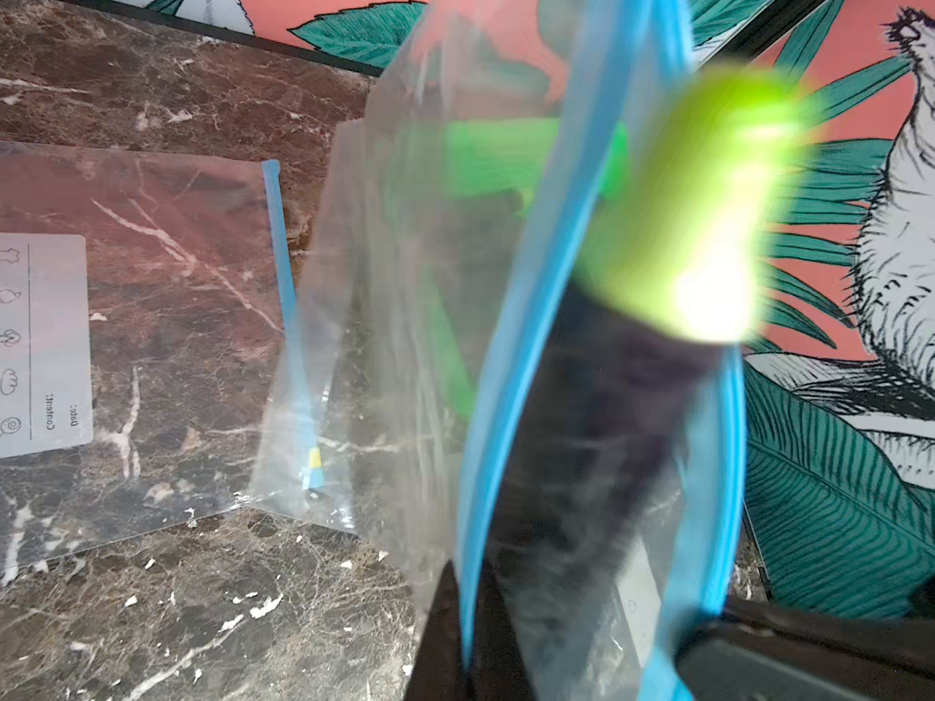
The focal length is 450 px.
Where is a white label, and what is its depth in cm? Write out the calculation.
Location: (34, 346)
Endpoints: (36, 233), (36, 452)
Size in the image = 452 − 233 = 219 px
Real size ≈ 13.9 cm
Distance = focal length × real size / size in the image = 450 × 13.9 / 219 = 28.6 cm
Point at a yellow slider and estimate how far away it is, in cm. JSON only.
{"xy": [313, 462], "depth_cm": 34.8}
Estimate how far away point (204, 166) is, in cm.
37.5
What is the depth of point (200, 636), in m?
0.287
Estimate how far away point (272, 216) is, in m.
0.391
